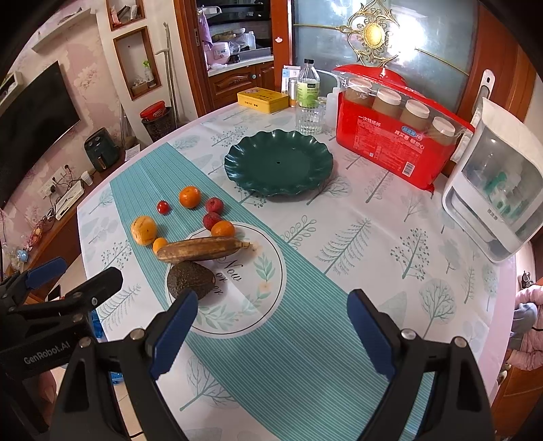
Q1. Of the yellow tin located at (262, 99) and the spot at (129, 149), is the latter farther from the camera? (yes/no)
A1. yes

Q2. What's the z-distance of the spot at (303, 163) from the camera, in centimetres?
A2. ~45.0 centimetres

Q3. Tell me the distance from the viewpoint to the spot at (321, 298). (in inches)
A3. ~11.6 inches

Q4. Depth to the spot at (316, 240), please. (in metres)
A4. ~0.349 metres

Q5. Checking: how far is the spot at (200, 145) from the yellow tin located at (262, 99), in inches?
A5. ~10.8 inches

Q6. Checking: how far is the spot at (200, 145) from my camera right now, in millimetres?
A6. ~529 millimetres

